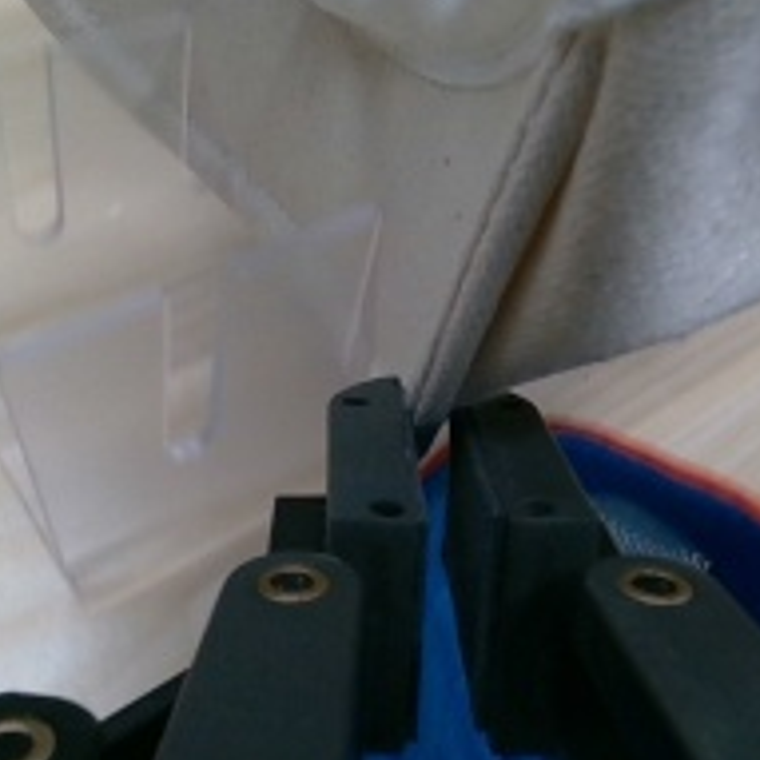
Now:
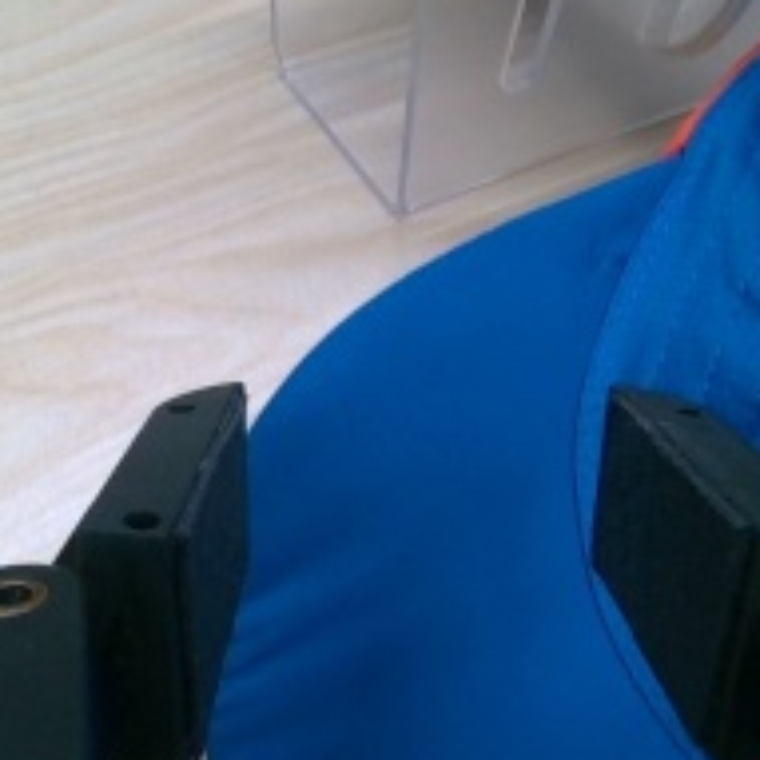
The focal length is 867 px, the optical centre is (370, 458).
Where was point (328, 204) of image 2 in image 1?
out of view
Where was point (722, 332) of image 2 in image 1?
out of view
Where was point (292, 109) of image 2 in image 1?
out of view
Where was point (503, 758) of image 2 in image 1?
out of view
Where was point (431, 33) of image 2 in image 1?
[41, 440]
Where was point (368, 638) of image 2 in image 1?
out of view
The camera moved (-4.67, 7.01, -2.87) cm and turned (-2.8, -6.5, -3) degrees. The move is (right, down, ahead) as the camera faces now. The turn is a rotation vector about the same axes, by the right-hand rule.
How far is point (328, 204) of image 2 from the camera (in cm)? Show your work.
Same point in image 1: out of view, so can't triangulate
Depth by eye ≈ 20.7 cm
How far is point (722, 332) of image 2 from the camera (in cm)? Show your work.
Same point in image 1: out of view, so can't triangulate
Depth by eye ≈ 14.6 cm
